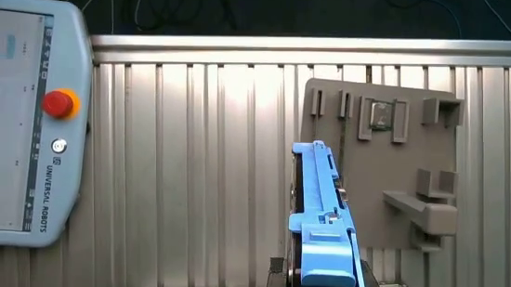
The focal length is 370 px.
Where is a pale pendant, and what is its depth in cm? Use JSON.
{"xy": [37, 118], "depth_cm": 43.6}
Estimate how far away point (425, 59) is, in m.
0.510
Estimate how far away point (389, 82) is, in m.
0.504
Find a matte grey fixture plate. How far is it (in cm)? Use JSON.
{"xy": [390, 173], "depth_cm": 49.6}
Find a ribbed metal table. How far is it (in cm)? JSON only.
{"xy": [205, 183], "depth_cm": 48.5}
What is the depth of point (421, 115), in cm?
49.8
